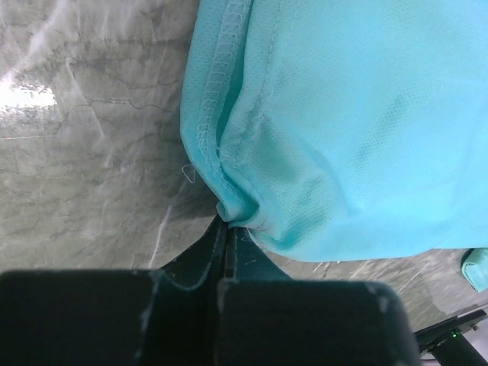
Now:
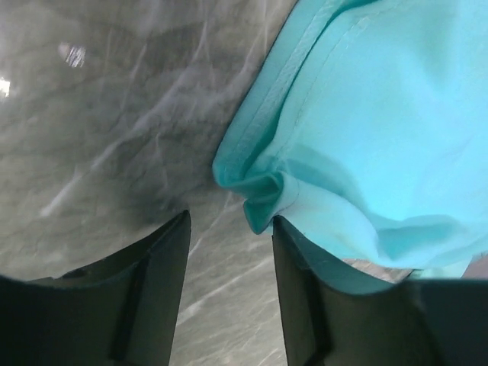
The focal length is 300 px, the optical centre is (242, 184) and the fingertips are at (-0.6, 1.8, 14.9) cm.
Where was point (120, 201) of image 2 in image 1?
[47, 156]
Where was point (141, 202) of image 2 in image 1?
[75, 156]
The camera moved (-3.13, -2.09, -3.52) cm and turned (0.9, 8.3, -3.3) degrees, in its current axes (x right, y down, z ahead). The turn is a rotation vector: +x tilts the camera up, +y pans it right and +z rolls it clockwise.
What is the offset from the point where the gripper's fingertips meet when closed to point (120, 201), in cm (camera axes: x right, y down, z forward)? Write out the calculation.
In image 1: (47, 156)
Lens distortion: small
With the camera's turn undone = (47, 156) rotated by (-0.9, -8.3, 3.3) degrees = (-19, 144)
Parallax in x = -19 - 120 = -139 px
Pixels from centre = -19 - 242 = -261 px
Depth = (focal length * move right - pixels from centre * move ahead) / parallax = (300 * (-3.13) - (-261) * (-3.52)) / (-139) = (-939 - 918.72) / (-139) = -1857.72 / (-139) = 13.4 cm
Right of the camera = (x - centre x) * depth / focal length = (120 - 242) * 13.4 / 300 = -5.4 cm
Down from the camera = (y - centre y) * depth / focal length = (201 - 184) * 13.4 / 300 = 0.8 cm
Offset = (right, down, depth) - fingertips = (-5.4, 0.8, 13.4) - (-0.6, 1.8, 14.9) = (-4.8, -1.0, -1.5) cm
Between the fingers? no
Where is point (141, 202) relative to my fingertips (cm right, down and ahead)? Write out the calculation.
In image 1: (75, 156)
Lens distortion: small
With the camera's turn undone = (75, 156) rotated by (-0.9, -8.3, 3.3) degrees = (15, 146)
Parallax in x = 15 - 141 = -126 px
Pixels from centre = 15 - 242 = -227 px
Depth = (focal length * move right - pixels from centre * move ahead) / parallax = (300 * (-3.13) - (-227) * (-3.52)) / (-126) = (-939 - 799.04) / (-126) = -1738.04 / (-126) = 13.8 cm
Right of the camera = (x - centre x) * depth / focal length = (141 - 242) * 13.8 / 300 = -4.6 cm
Down from the camera = (y - centre y) * depth / focal length = (202 - 184) * 13.8 / 300 = 0.8 cm
Offset = (right, down, depth) - fingertips = (-4.6, 0.8, 13.8) - (-0.6, 1.8, 14.9) = (-4.0, -1.0, -1.1) cm
Between the fingers? maybe
